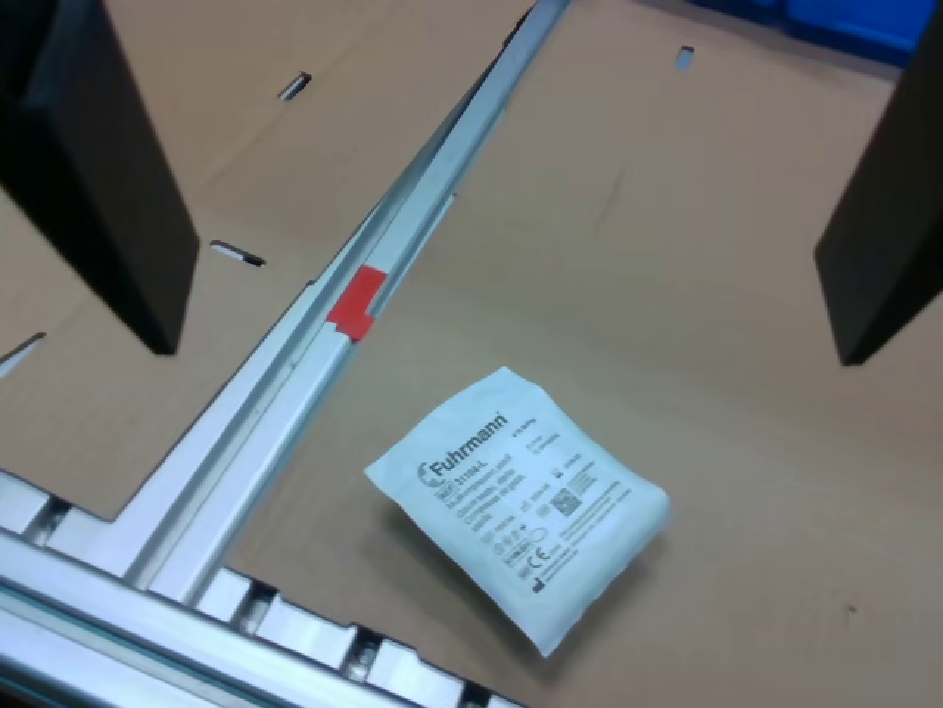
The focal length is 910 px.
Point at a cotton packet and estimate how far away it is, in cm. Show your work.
Position in the image: (519, 499)
Endpoints: (439, 405), (611, 582)
Span in the image = √((611 - 439)² + (582 - 405)²) = 247 px
True span ≈ 8.6 cm
Depth = focal length · true span / span in the image = 910 · 8.6 / 247 = 31.7 cm
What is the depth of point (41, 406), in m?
0.348
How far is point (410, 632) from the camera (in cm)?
30.8
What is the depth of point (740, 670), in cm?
31.4
